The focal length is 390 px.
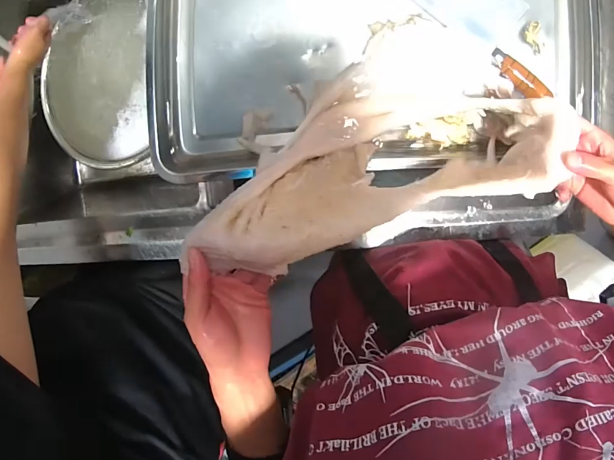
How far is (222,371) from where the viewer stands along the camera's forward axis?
0.313 m

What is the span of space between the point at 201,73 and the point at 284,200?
23.7 centimetres

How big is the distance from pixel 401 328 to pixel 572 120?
10.43 inches

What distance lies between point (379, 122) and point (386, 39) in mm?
105

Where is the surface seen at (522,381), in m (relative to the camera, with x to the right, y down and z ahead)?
(0.144, 0.108, 0.221)

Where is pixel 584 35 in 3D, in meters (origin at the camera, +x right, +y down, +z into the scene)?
(0.359, -0.272, 0.370)

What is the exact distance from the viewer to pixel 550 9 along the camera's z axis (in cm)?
38.1

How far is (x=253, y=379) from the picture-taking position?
321 mm

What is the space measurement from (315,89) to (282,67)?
0.051 metres

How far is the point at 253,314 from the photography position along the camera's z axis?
1.097 ft

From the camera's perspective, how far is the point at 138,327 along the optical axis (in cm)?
41.3

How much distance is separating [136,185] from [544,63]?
830mm

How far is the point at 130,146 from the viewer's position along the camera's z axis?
2.160ft

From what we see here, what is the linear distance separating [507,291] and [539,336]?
0.401ft

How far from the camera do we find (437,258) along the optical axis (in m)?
0.409

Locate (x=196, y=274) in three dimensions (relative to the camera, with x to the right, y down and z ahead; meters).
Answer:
(-0.090, 0.034, 0.298)

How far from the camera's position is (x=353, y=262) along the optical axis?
1.622ft

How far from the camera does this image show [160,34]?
1.370 ft
